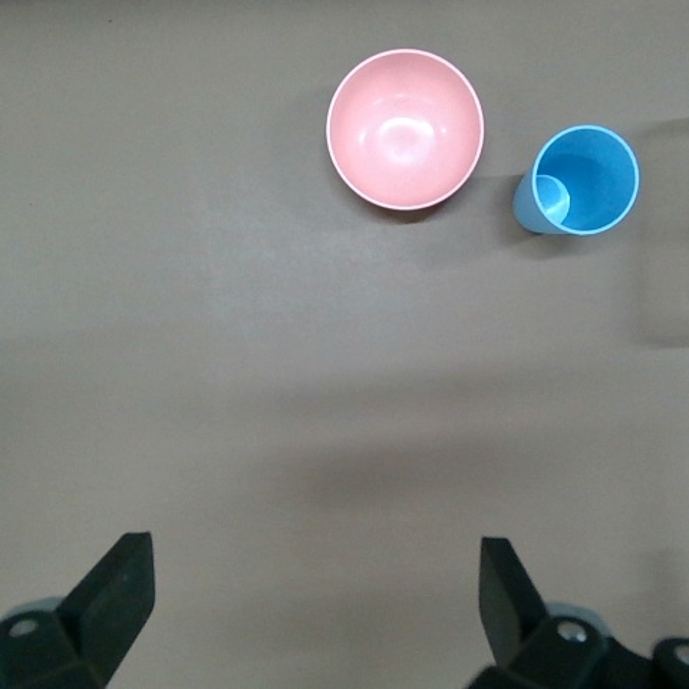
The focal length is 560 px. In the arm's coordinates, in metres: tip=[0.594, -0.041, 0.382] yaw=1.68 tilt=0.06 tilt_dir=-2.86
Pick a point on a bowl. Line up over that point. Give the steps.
Bowl: at (404, 121)
Spot straight below the gripper: (348, 387)
Offset right in the picture ≈ 0.054 m
Offset up in the picture ≈ 0.247 m
Picture right, in the arm's axes = (cos(yaw), sin(yaw)) = (cos(1.68), sin(1.68)) = (-0.109, 0.994)
Picture up, in the arm's axes = (-sin(yaw), cos(yaw)) = (-0.994, -0.109)
Move = offset right * picture right + offset up * picture up = 0.054 * (-0.109, 0.994) + 0.247 * (-0.994, -0.109) = (-0.251, 0.027) m
New position = tip + move = (0.594, -0.041) + (-0.251, 0.027) = (0.343, -0.014) m
Distance to move = sqrt((-0.251)^2 + 0.027^2) = 0.252 m
Lined up to begin with (within 0.02 m)? 0.252 >= 0.02, so no
